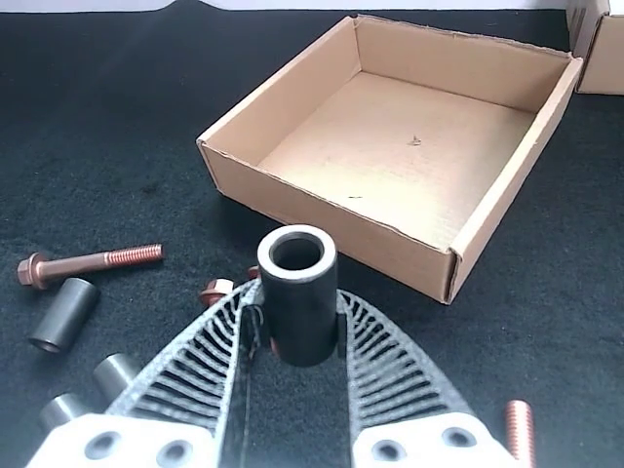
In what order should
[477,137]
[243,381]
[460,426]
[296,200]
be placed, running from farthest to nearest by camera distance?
[477,137] → [296,200] → [243,381] → [460,426]

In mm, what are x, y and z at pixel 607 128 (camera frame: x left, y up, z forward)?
(-181, 60, 267)

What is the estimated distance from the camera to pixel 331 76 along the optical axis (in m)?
0.32

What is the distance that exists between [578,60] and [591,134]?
4.8 centimetres

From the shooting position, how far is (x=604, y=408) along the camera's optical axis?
0.17 metres

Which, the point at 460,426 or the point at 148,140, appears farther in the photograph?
the point at 148,140

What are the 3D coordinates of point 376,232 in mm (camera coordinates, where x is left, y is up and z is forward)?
(-31, -2, 196)

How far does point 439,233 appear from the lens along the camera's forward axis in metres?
0.23

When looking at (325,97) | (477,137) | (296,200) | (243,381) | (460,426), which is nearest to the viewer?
(460,426)

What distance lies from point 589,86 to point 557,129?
4.2 centimetres

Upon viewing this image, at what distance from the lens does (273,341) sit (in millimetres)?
125

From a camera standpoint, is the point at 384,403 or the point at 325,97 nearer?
the point at 384,403

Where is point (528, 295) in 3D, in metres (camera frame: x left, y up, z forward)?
(-0.103, -0.032, 0.206)

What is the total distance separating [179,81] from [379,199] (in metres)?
0.22

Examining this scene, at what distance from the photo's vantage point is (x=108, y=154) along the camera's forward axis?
319mm

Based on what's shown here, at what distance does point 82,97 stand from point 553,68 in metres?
0.36

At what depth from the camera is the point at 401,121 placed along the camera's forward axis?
0.29 meters

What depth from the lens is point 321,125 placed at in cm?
30.5

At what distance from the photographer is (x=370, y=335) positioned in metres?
0.11

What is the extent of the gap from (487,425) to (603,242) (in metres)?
0.11

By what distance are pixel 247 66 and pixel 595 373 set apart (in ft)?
1.06

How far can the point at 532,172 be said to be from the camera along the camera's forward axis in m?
0.25

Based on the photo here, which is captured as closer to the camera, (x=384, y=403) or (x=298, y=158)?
(x=384, y=403)
